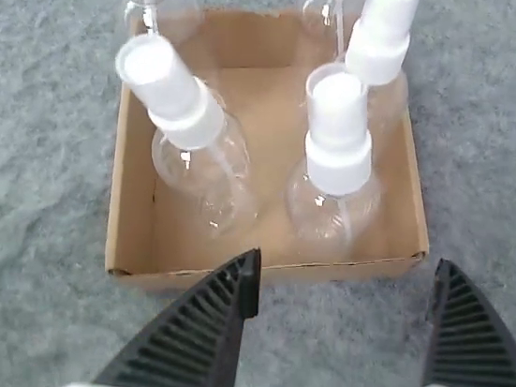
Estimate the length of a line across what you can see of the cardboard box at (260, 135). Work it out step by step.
Actual size ≈ 16.6 cm
Opposite edges: (254, 13), (268, 281)
Apparent size = √((268 − 254)² + (281 − 13)²) = 268 px
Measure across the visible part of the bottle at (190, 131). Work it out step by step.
Actual size ≈ 3.5 cm
Opposite edges: (152, 147), (231, 115)
Apparent size = √((231 − 152)² + (147 − 115)²) = 85 px
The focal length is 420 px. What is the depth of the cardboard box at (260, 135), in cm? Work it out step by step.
Distance = focal length × actual size ÷ apparent size = 420 × 16.6 ÷ 268 = 26.0 cm
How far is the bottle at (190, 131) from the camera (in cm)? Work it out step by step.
Distance = focal length × actual size ÷ apparent size = 420 × 3.5 ÷ 85 = 17.3 cm
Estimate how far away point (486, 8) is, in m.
0.344
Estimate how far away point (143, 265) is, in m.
0.238
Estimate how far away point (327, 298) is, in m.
0.245
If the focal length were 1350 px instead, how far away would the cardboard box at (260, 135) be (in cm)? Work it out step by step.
Distance = focal length × actual size ÷ apparent size = 1350 × 16.6 ÷ 268 = 83.6 cm
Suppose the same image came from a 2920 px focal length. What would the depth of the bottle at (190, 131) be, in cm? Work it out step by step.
Distance = focal length × actual size ÷ apparent size = 2920 × 3.5 ÷ 85 = 120.2 cm
